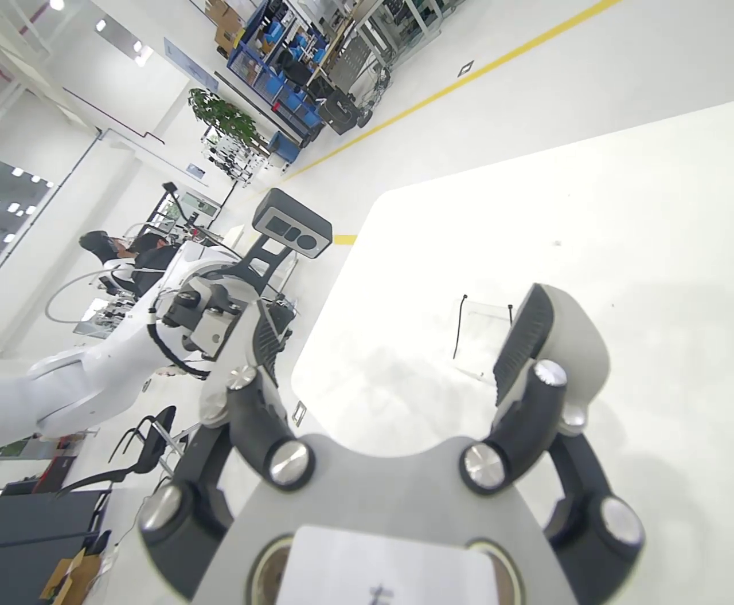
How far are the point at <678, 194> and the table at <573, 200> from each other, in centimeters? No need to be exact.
roughly 10 centimeters
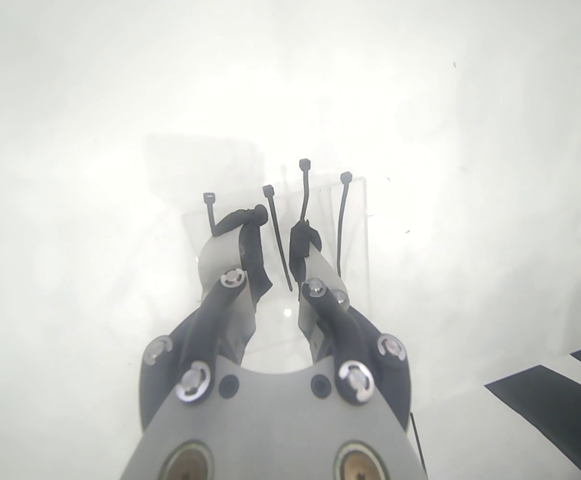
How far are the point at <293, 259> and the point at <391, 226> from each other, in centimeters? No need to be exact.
roughly 9 centimeters
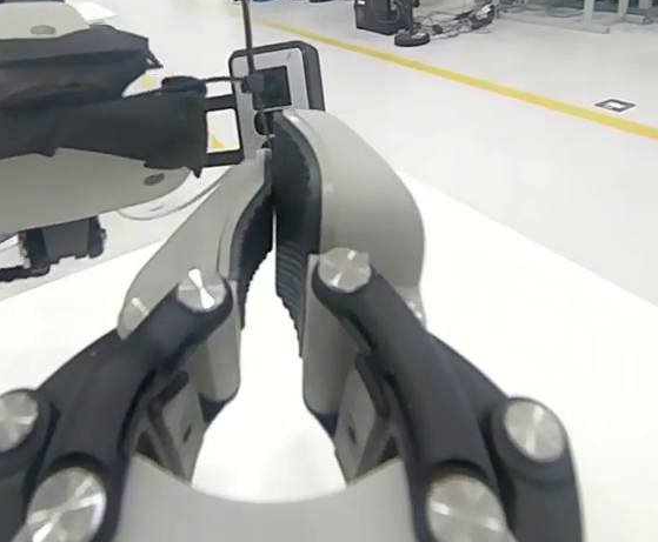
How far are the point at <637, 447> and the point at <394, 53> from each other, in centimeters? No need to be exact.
roughly 329 centimeters
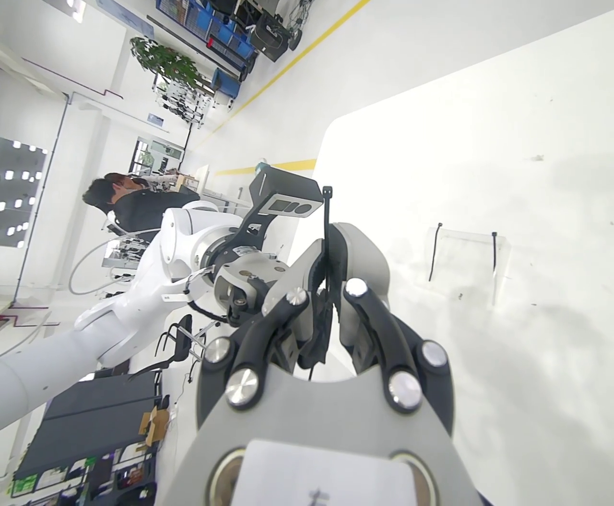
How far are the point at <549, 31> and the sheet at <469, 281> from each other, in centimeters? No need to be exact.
roughly 127 centimeters
